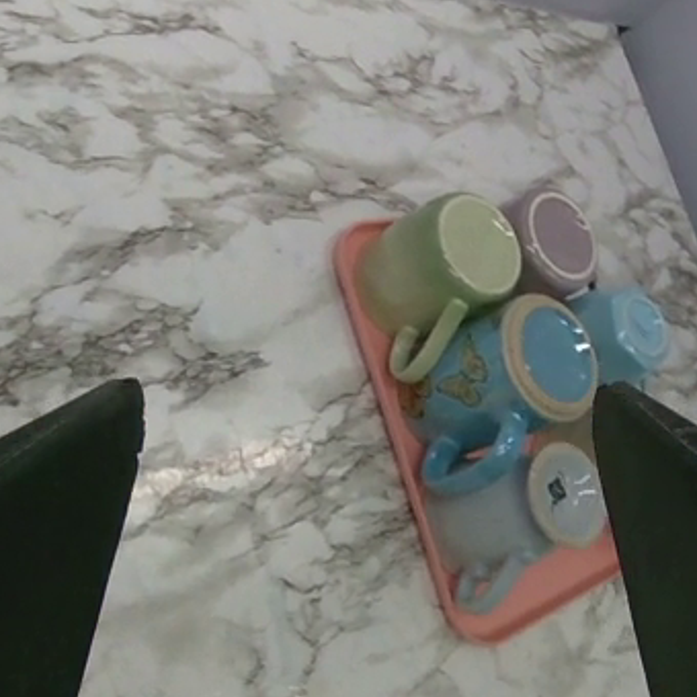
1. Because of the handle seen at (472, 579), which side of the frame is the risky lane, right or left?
Right.
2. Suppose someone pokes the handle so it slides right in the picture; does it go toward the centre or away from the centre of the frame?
Away from the centre.
